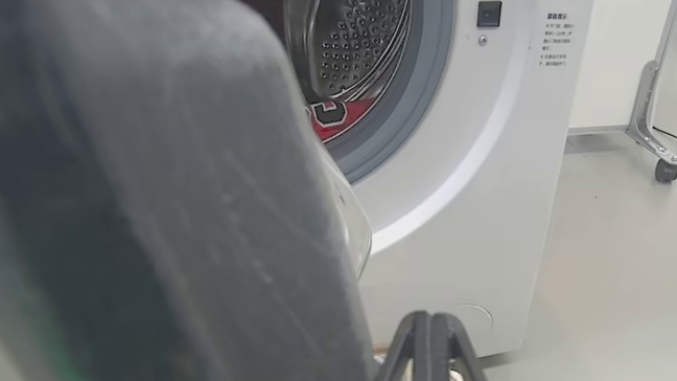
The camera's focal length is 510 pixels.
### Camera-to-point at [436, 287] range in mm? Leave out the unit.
548

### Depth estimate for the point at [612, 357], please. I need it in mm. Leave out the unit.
649

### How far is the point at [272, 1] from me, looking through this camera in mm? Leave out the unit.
713

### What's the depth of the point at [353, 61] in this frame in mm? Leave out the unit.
740

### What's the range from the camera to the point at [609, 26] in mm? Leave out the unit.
1028

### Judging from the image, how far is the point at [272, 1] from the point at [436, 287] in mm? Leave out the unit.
436

